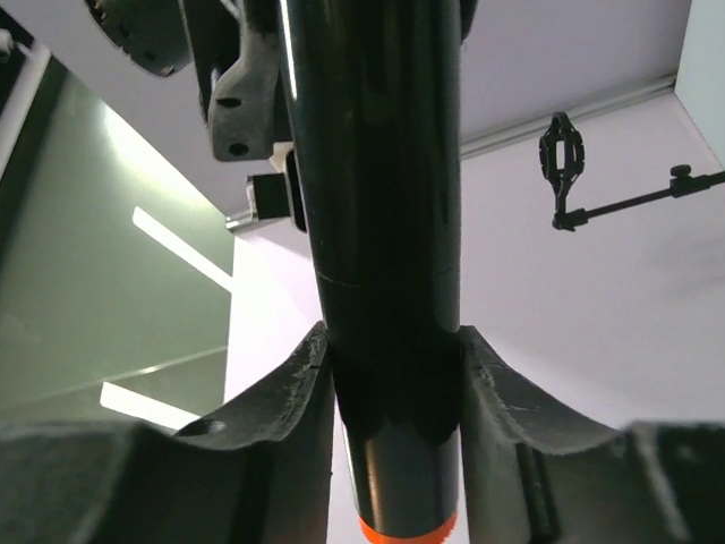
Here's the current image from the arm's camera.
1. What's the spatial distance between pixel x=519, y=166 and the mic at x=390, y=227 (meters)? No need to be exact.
0.90 m
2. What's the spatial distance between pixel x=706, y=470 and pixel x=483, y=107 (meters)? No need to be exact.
0.96 m
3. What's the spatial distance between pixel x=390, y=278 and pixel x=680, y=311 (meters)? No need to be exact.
0.74 m
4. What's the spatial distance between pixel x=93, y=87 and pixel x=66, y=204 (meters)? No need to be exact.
1.00 m
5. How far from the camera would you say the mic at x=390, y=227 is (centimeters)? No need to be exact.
10 cm
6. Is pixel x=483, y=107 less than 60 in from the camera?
yes
